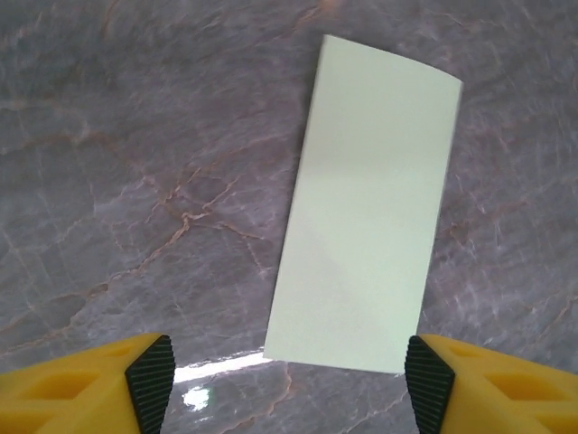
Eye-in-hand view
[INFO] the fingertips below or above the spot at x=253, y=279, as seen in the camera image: below
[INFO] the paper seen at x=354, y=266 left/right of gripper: right
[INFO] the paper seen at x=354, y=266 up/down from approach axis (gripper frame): 0.053 m down
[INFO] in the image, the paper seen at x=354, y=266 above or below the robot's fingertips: above
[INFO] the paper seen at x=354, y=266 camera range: 0.223 m
